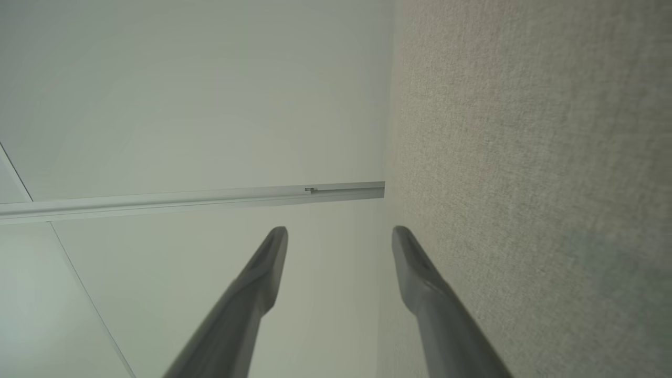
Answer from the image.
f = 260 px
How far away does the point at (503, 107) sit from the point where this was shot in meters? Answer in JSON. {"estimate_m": 0.142}
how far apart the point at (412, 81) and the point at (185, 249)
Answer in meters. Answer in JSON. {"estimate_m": 0.800}
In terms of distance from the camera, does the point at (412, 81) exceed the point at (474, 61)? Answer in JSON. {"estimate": true}
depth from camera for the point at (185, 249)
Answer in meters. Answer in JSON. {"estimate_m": 0.795}
